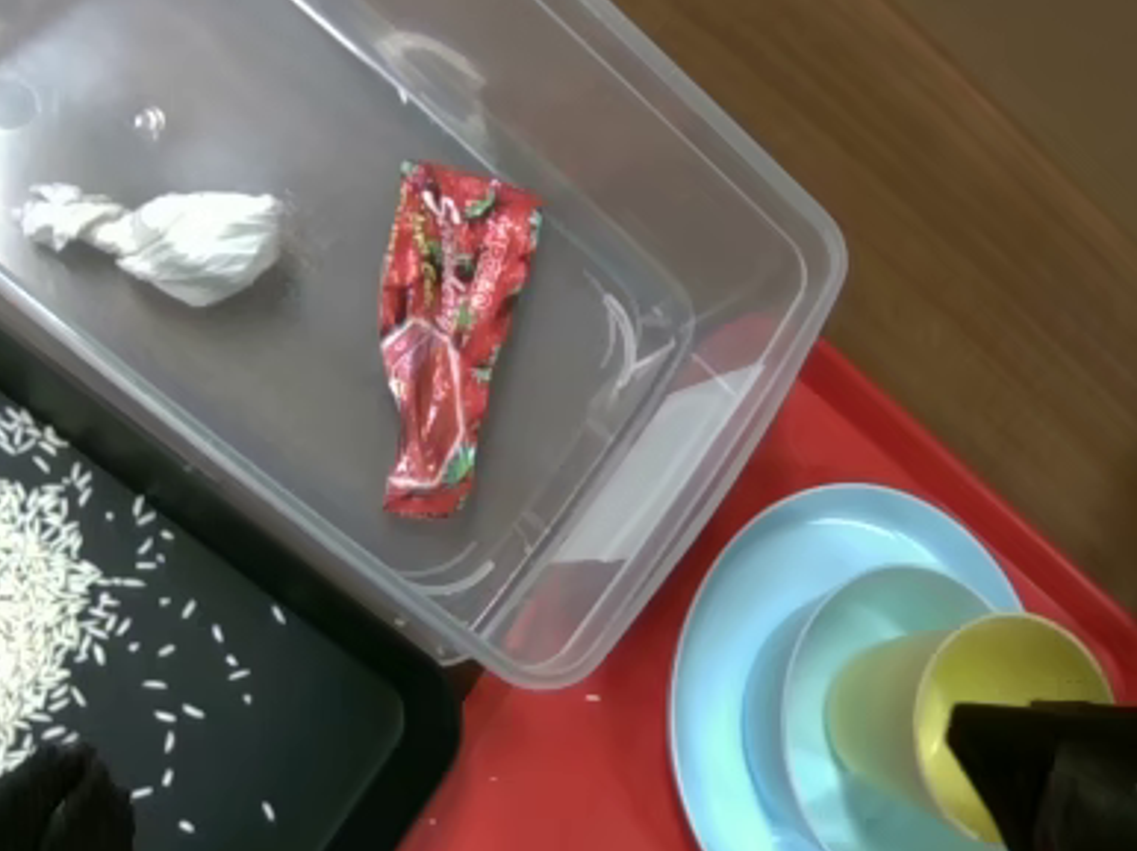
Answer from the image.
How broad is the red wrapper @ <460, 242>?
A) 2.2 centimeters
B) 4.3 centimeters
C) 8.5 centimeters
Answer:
B
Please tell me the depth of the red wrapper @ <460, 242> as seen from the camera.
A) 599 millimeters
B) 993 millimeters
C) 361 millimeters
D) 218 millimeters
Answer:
C
